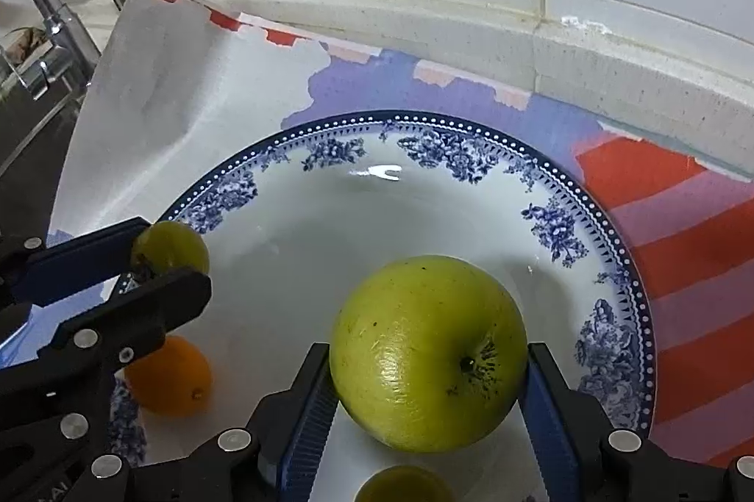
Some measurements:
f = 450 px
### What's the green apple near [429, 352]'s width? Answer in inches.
1.8

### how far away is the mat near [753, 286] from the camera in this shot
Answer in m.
0.138

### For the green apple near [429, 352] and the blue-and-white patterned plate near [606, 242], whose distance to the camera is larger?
blue-and-white patterned plate

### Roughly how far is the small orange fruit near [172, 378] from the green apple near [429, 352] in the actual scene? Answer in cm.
10.1

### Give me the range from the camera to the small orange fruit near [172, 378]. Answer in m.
0.132

